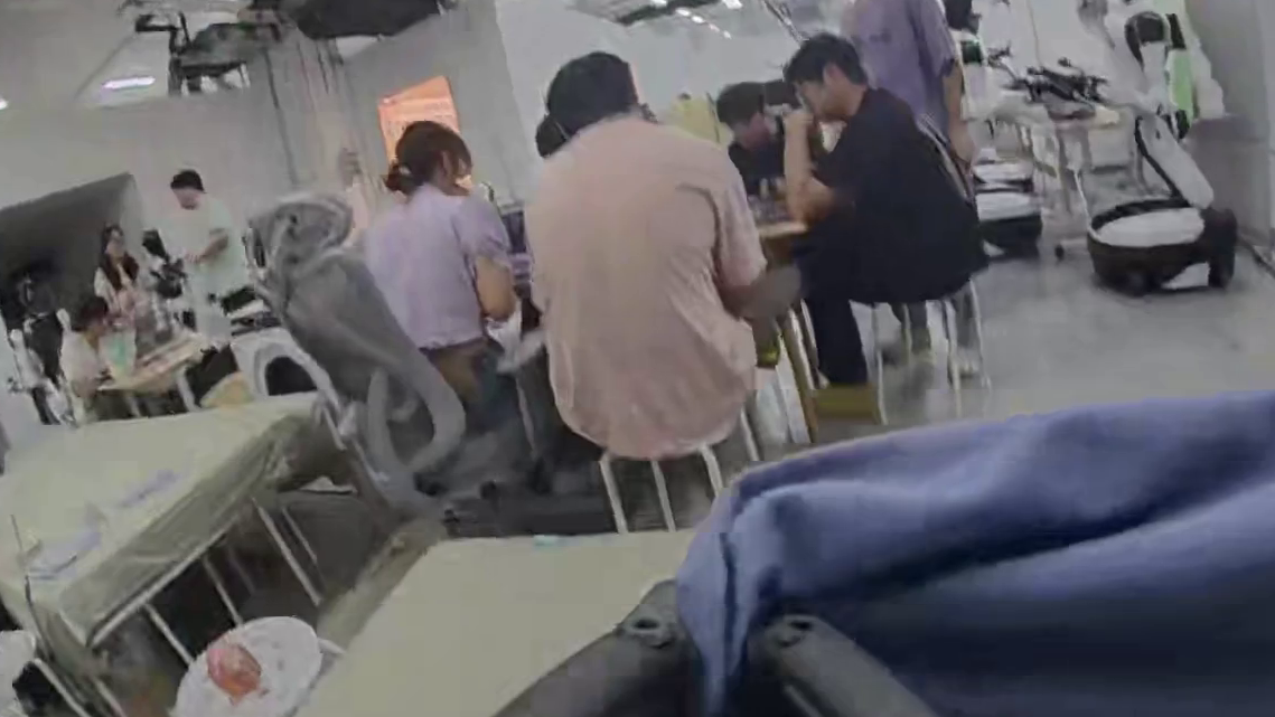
Prompt: how wide the shirt at column 639, row 225 is (centimetres)? Digits only.
Response: 48.2

Prompt: how far away is the shirt at column 639, row 225 from the camera in this shot
In centimetres, please. Digits only.
Response: 115.7

Prompt: Report the longest visible dimension of the shirt at column 639, row 225. In centimetres, please. Digits only.
Response: 68.2

